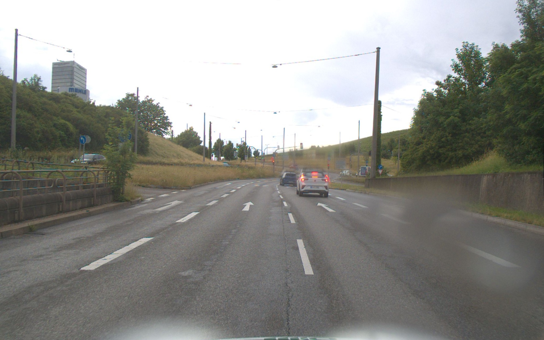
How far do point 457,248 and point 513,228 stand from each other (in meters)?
3.98

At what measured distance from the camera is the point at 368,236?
10.2m

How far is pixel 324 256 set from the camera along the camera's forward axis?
25.1ft

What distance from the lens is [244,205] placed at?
18.7 meters

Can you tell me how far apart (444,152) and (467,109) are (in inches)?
130

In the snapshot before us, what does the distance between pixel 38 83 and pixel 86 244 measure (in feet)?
221

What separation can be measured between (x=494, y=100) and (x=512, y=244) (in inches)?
442

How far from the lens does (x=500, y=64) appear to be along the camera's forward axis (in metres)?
19.2

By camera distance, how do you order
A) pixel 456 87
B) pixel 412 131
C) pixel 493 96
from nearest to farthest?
1. pixel 493 96
2. pixel 456 87
3. pixel 412 131

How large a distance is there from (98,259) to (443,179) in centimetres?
1930

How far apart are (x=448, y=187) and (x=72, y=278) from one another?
1970 centimetres

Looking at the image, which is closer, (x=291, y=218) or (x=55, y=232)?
(x=55, y=232)

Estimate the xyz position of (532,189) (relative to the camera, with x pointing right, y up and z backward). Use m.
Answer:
(8.17, -0.67, -14.59)

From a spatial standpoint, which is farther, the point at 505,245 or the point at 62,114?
the point at 62,114

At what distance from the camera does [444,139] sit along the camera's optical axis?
3017 centimetres

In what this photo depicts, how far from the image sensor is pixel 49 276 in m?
6.31

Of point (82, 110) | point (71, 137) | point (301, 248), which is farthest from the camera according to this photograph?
point (82, 110)

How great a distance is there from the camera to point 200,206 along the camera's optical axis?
17827mm

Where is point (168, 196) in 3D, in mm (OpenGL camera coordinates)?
(-5515, -1430, -23326)

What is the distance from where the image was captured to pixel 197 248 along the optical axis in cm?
846

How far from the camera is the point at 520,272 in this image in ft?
21.9

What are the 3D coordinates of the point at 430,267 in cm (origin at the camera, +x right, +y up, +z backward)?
(238, -147, -706)

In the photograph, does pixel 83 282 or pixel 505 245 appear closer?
pixel 83 282
